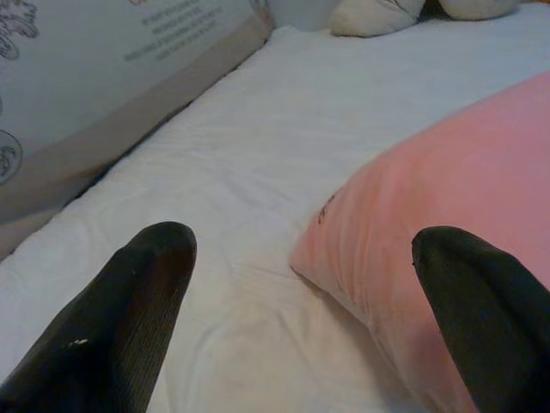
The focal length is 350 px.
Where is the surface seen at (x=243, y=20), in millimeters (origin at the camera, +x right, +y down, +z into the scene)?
(-92, -515, 963)

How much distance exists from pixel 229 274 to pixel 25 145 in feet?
1.119

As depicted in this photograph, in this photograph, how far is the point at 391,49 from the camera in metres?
0.834

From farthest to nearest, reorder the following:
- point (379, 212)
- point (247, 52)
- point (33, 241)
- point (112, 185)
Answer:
point (247, 52) → point (112, 185) → point (33, 241) → point (379, 212)

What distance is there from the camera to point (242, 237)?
394mm

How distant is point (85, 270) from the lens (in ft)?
1.282

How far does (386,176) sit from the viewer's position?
22.7cm

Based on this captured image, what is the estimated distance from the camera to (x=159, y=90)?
68.0cm

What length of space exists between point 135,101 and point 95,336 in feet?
2.128

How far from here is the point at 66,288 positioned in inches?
14.68

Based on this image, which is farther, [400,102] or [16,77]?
[400,102]

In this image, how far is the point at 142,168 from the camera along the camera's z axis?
56.1 centimetres

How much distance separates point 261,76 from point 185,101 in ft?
0.658

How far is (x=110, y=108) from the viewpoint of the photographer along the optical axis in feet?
1.911

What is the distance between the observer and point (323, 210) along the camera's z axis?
308 mm

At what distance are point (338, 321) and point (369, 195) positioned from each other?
0.121 m

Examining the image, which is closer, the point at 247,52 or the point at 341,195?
the point at 341,195

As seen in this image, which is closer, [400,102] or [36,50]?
[36,50]

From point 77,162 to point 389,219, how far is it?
1.632ft

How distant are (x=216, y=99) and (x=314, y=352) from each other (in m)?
0.613

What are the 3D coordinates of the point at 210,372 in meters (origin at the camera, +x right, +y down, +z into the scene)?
(-0.053, 0.132, 0.281)

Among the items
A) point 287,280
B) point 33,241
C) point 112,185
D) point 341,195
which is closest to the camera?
point 341,195

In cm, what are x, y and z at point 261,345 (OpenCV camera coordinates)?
(-1.3, 11.5, 29.1)
